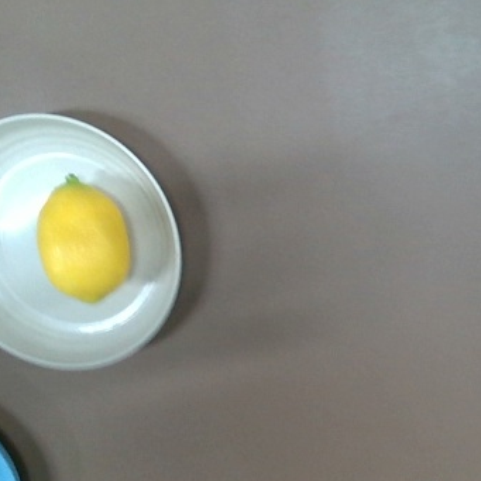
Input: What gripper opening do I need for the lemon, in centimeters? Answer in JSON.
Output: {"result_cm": 7.2}
